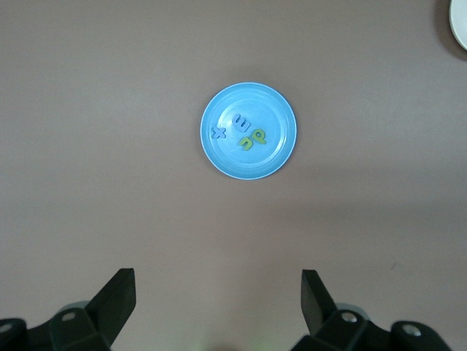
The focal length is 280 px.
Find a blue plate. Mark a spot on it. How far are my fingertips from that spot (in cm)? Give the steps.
Where the fingertips would meet: pixel (218, 285), depth: about 16.4 cm
Blue plate: pixel (249, 124), depth: about 60.1 cm
Forward = object depth - fingertip depth = 60.1 - 16.4 = 43.7 cm
Right of the fingertips: about 3.9 cm
Down from the fingertips: about -17.6 cm
Straight-line distance = sqrt(forward^2 + right^2 + down^2) = sqrt(43.7^2 + 3.9^2 + (-17.6)^2) = 47.3 cm
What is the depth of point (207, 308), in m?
0.680
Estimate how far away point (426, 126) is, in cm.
59.7
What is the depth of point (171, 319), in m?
0.689
